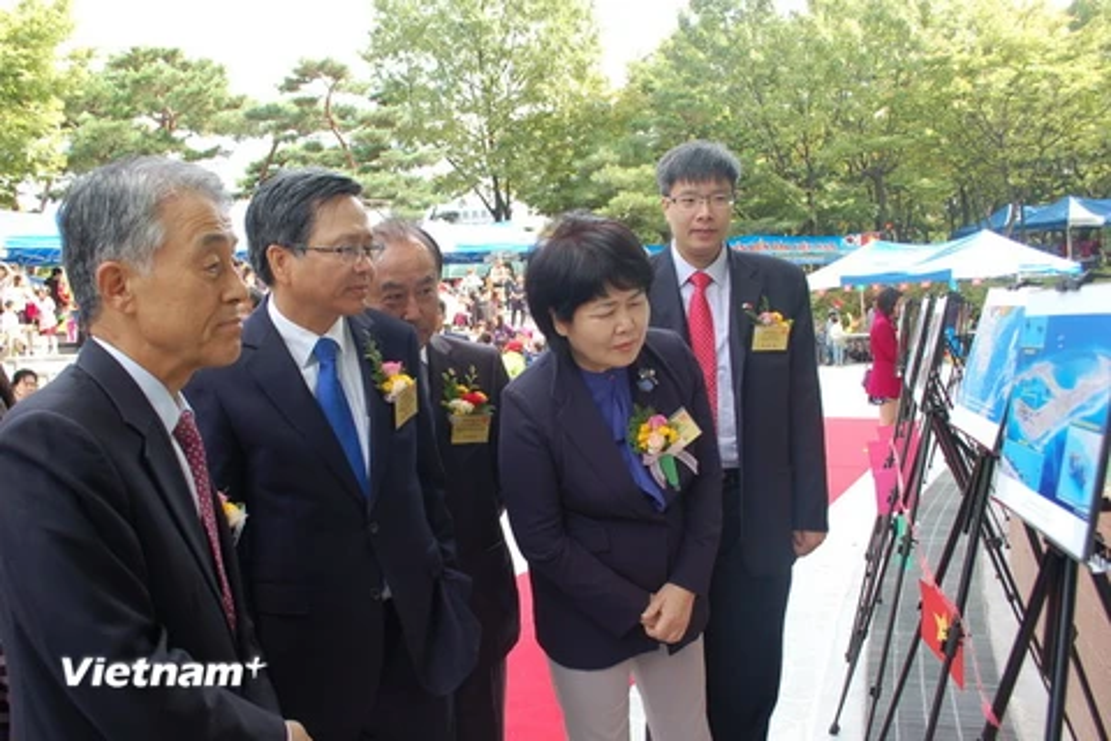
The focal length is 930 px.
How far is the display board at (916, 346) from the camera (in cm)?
331.8
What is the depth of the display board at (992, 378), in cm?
199.6
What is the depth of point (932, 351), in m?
2.824
